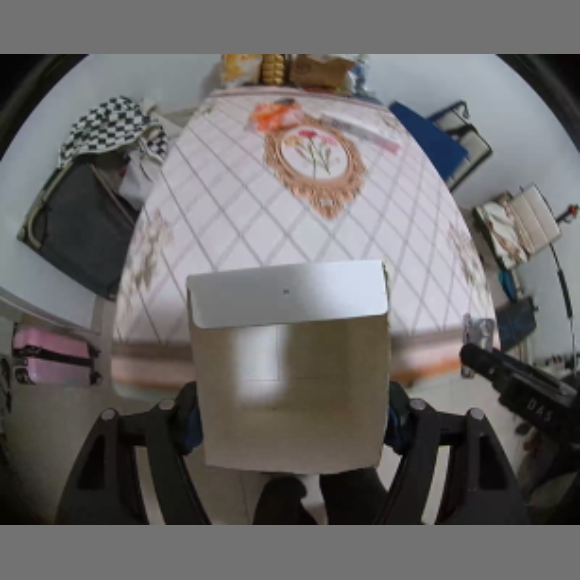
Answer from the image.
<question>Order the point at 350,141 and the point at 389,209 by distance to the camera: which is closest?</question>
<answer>point at 389,209</answer>
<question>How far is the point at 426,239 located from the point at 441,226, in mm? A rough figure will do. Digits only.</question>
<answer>78</answer>
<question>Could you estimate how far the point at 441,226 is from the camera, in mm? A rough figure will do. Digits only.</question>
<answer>391</answer>
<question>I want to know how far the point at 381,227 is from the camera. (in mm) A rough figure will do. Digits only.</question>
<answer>363</answer>
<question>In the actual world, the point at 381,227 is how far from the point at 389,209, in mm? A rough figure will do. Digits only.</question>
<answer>59</answer>
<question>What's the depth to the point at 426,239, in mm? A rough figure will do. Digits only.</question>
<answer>371</answer>
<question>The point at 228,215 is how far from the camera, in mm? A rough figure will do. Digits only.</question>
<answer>339</answer>
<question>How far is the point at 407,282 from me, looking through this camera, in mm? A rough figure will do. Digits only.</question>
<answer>334</answer>
